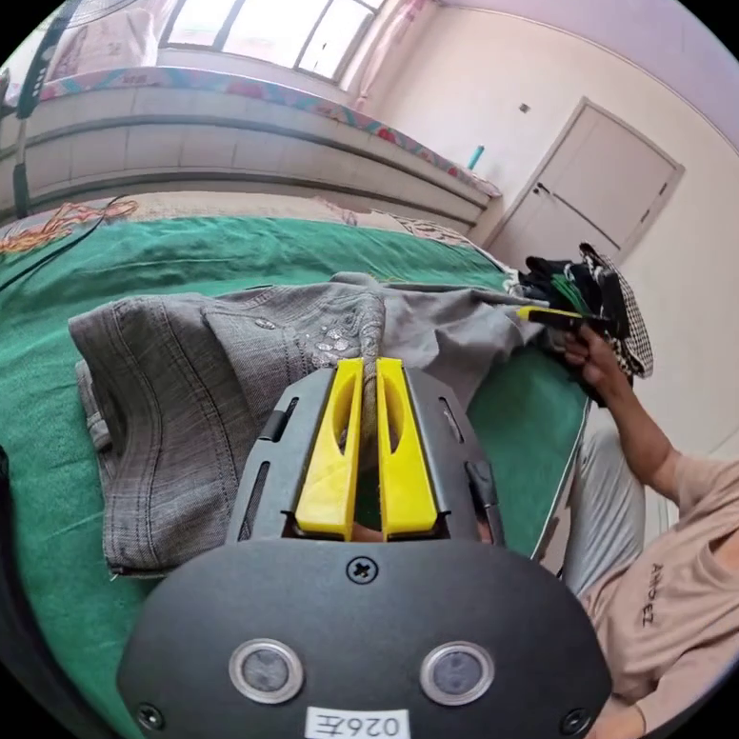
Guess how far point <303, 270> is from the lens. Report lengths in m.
0.540

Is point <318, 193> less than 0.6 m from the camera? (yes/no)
No.

